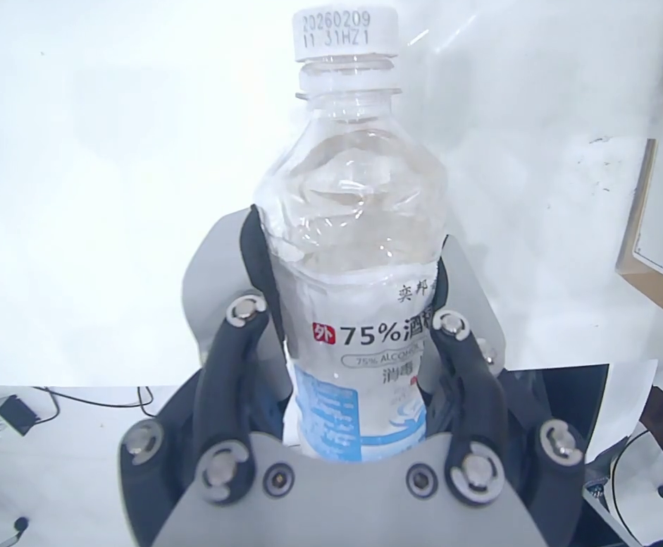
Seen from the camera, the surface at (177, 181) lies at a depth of 16.2 cm.
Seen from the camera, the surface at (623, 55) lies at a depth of 12.4 cm.
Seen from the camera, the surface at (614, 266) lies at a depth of 17.6 cm.
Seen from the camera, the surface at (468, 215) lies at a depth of 16.7 cm.
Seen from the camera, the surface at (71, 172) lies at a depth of 16.0 cm.
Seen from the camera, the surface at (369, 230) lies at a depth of 9.2 cm.
